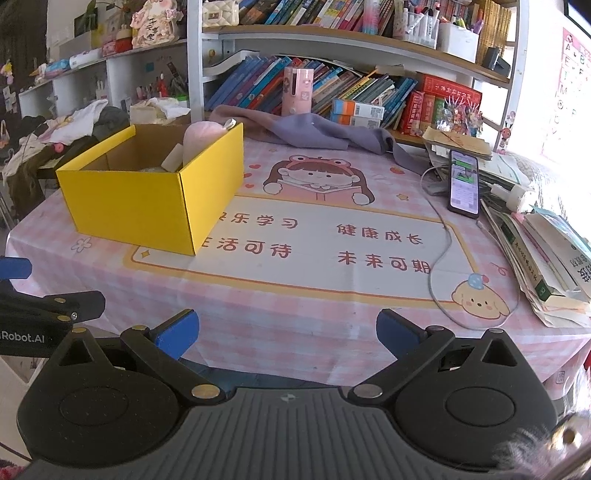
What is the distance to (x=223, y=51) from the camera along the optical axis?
2.668 ft

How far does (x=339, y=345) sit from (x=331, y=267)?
0.096 meters

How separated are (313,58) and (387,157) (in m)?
0.364

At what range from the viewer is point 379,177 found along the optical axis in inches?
21.96

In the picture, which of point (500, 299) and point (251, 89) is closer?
point (500, 299)

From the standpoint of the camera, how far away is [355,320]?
27.9 cm

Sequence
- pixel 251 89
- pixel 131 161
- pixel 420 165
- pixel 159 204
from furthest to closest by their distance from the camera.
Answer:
pixel 251 89 > pixel 420 165 > pixel 131 161 > pixel 159 204

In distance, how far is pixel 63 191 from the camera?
0.309 m

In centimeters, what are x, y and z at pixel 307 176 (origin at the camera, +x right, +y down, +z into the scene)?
(4.0, -13.8, 53.1)

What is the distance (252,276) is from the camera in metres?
0.321

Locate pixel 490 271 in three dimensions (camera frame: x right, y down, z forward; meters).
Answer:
(0.321, 0.039, 0.345)

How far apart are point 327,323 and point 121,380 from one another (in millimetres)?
247

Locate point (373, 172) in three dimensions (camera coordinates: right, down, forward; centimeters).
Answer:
(19.1, -16.2, 57.4)

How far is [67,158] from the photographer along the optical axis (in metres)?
0.597

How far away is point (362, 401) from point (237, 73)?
887mm

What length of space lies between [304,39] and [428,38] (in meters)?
0.360

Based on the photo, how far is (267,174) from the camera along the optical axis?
530mm

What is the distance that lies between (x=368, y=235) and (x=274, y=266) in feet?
0.505

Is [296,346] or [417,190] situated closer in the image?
[296,346]

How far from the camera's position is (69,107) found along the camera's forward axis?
866 millimetres

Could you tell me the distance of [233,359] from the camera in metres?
0.371

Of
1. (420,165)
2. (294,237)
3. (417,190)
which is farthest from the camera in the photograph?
(420,165)

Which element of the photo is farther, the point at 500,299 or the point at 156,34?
the point at 156,34
